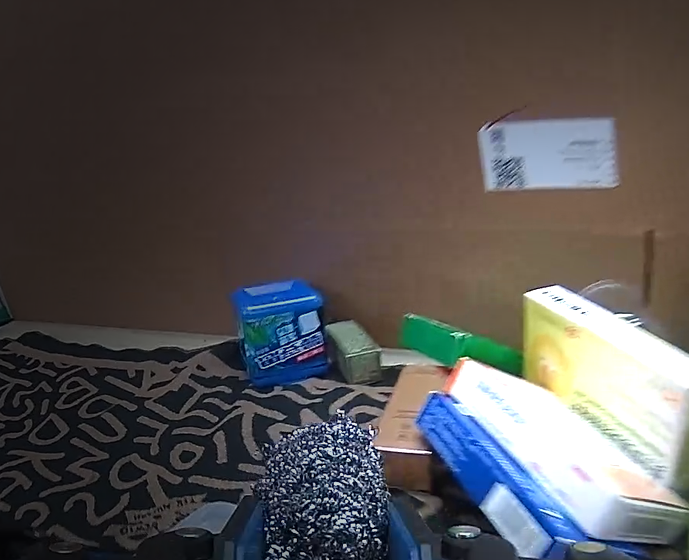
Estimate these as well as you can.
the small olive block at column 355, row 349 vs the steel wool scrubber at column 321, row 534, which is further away small olive block
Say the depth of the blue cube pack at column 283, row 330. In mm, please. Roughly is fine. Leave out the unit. 369
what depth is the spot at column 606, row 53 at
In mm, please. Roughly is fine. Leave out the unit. 280
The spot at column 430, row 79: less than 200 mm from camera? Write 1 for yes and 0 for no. 0
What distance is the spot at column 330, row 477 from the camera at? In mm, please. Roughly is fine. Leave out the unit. 131
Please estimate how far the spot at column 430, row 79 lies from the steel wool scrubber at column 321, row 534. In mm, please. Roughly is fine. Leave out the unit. 280
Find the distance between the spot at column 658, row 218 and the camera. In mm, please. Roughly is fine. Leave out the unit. 302
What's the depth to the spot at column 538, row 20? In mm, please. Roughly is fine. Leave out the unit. 288
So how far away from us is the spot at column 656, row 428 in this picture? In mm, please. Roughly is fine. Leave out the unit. 216
